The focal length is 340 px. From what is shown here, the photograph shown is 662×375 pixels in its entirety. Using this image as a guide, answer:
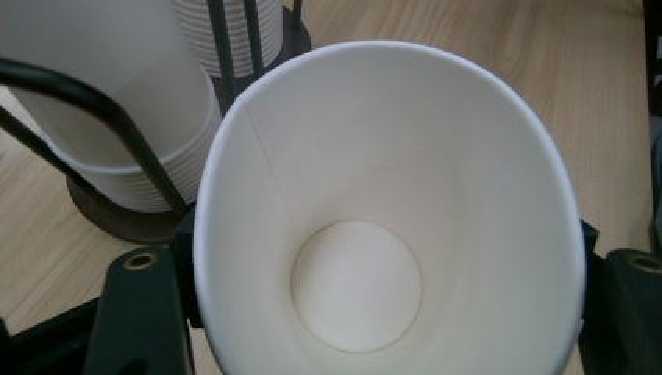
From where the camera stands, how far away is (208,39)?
202 millimetres

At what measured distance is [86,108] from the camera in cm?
8.7

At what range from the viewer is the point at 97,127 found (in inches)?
4.81

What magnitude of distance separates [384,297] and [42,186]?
8.09 inches

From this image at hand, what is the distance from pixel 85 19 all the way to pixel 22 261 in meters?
0.153

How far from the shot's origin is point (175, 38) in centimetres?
12.6

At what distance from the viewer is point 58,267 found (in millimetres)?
178

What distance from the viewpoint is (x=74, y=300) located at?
0.173 m

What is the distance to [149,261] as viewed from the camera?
0.067 metres

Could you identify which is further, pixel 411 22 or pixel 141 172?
pixel 411 22

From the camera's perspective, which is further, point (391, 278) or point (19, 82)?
point (391, 278)

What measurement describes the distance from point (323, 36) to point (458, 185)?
8.83 inches

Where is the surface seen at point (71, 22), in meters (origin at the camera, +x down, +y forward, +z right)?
(-0.045, 0.092, -0.071)

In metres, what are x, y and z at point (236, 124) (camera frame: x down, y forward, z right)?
(-0.014, 0.073, -0.020)

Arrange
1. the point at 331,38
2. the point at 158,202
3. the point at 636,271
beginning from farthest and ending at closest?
1. the point at 331,38
2. the point at 158,202
3. the point at 636,271

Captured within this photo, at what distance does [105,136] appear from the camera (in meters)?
0.127

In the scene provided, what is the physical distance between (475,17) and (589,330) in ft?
1.047

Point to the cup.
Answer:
[386,211]
